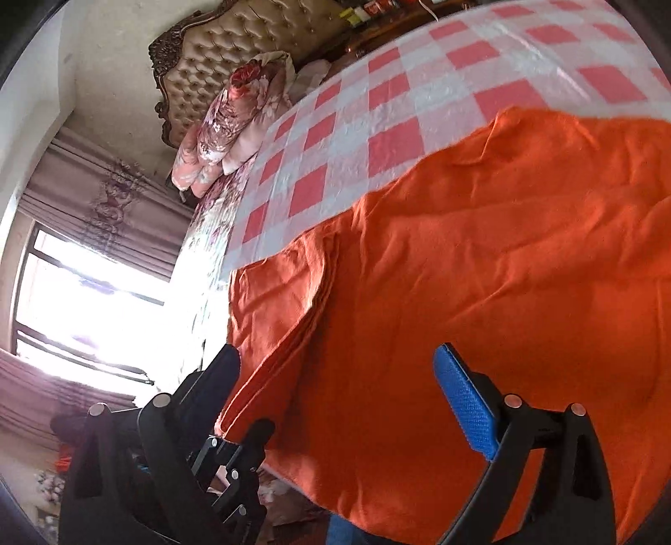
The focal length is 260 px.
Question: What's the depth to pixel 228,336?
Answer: Approximately 27.1 cm.

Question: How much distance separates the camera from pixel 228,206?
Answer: Its depth is about 121.0 cm.

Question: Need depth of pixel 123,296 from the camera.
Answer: Approximately 208.5 cm.

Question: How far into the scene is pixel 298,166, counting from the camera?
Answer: Maybe 32.2 cm.

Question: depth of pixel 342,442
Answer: Pixel 342,442 sits about 14.4 cm away.

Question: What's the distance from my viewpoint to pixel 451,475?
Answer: Somewhere near 9.5 cm.

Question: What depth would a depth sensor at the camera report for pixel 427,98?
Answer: 19.5 cm.

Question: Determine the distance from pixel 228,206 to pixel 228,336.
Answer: 112.1 cm or so.

